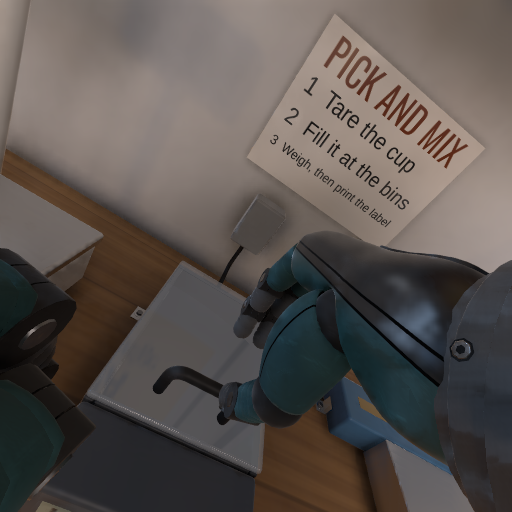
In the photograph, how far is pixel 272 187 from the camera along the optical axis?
47.2cm

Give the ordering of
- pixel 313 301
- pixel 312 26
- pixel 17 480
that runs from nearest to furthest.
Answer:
pixel 17 480, pixel 313 301, pixel 312 26

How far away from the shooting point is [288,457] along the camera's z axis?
0.345 metres

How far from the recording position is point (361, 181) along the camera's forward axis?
1.473 ft

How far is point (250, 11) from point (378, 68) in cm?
19.5

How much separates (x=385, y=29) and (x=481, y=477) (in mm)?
490

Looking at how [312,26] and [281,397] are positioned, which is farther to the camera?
[312,26]

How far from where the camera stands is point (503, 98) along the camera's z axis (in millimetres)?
385

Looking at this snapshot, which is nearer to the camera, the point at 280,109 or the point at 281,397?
the point at 281,397

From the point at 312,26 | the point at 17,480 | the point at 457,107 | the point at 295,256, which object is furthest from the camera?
the point at 457,107

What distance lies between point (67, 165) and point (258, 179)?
0.351 m

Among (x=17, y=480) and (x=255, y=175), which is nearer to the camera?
(x=17, y=480)

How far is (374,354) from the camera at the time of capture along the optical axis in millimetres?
63

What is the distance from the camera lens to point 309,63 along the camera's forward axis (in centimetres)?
38.3

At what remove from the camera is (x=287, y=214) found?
0.492 m

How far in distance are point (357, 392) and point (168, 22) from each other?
0.638 meters

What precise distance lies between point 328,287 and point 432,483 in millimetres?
489

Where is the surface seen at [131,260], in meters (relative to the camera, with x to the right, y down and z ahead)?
(-0.209, 0.008, 0.448)

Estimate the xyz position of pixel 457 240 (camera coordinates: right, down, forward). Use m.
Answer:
(0.366, -0.028, 0.485)

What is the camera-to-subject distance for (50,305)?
0.048m

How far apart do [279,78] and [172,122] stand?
0.600ft

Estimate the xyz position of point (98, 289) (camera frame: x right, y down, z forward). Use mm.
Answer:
(-218, 46, 370)

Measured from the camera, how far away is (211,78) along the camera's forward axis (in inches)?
16.01
